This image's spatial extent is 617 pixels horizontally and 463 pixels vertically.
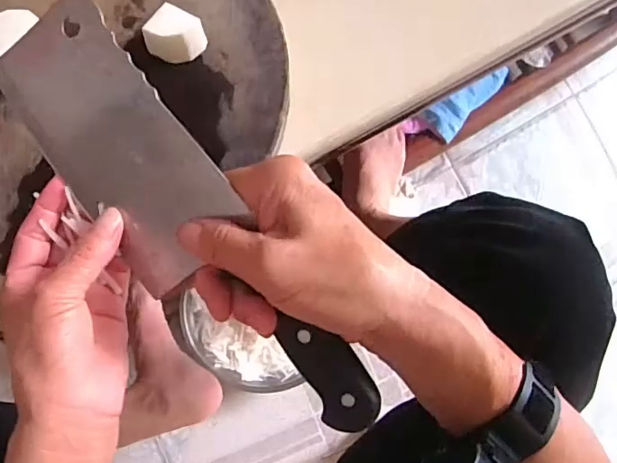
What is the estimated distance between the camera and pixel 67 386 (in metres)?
0.238

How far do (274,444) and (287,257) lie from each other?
26.36 inches

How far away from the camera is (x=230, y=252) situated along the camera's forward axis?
24.8 cm

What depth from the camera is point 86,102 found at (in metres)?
0.270

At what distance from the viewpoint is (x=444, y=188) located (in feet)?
2.981

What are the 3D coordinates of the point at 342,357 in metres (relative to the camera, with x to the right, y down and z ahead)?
(0.019, 0.060, 0.271)

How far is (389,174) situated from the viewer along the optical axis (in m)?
0.727

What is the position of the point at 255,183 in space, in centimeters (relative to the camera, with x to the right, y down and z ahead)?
(-2.4, -2.2, 25.7)

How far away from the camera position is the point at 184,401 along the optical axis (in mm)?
630

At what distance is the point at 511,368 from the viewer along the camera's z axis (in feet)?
0.856

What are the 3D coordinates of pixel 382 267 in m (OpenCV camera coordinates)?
(0.033, 0.015, 0.242)

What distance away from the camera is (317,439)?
0.835 meters

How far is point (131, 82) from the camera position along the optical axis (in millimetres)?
262
